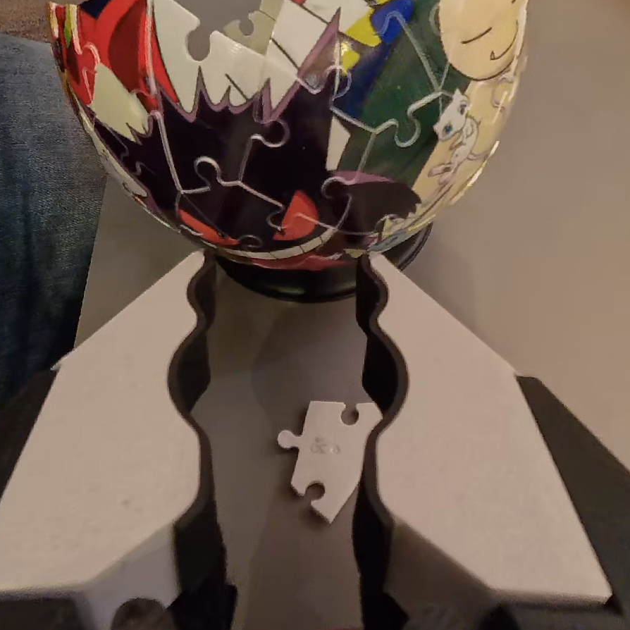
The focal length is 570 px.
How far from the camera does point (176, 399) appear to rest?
89 millimetres

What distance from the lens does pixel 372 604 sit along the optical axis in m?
0.152

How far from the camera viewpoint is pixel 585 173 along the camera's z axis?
0.227 metres

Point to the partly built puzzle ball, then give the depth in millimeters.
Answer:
(299, 106), 115 millimeters

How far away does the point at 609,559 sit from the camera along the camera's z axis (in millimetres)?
68

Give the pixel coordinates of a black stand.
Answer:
(404, 249)

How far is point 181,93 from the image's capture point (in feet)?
0.378

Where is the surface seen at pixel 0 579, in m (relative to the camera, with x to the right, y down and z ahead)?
(-0.035, 0.029, 0.061)

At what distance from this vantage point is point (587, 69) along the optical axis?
0.846 ft

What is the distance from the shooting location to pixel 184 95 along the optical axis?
11.5 cm

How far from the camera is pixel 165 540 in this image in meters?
0.067
